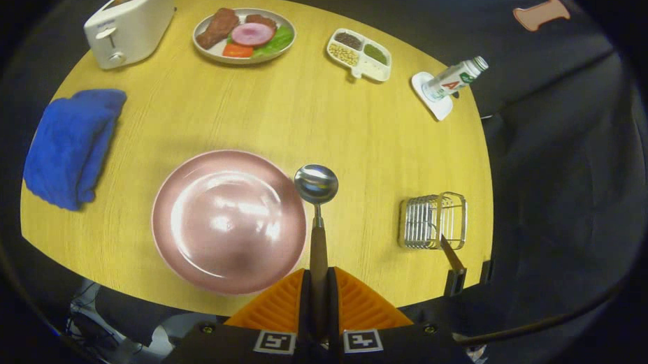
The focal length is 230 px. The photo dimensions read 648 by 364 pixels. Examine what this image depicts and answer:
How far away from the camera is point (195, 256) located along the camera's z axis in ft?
0.811

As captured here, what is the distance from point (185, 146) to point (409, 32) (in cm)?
71.1

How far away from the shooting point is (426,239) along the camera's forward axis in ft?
1.137

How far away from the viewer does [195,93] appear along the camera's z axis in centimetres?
29.7

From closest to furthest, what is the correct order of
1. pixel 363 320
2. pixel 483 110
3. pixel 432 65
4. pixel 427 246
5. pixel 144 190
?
1. pixel 363 320
2. pixel 144 190
3. pixel 427 246
4. pixel 432 65
5. pixel 483 110

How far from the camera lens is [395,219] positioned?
15.39 inches

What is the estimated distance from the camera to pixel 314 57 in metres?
0.406

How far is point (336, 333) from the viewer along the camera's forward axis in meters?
0.073

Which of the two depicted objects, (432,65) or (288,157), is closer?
(288,157)

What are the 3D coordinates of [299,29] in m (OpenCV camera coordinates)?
(-0.056, -0.414, 0.412)

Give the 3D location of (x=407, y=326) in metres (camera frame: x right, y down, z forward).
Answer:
(0.034, 0.067, 0.068)

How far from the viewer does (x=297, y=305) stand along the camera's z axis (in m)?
0.095

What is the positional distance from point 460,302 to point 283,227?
1407mm

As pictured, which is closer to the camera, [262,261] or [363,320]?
[363,320]

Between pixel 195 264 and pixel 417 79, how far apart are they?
67.8cm

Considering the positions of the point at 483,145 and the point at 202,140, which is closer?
the point at 202,140

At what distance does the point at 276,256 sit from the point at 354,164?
0.700 feet

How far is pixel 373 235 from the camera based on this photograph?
365 millimetres

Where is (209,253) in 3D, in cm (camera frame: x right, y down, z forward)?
(-15.3, 11.1, 25.7)

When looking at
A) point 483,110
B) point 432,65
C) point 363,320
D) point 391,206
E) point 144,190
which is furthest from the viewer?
point 483,110

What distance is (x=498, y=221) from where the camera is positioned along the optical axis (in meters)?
0.707

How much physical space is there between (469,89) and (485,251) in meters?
0.693

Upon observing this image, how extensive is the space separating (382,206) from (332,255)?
5.25 inches
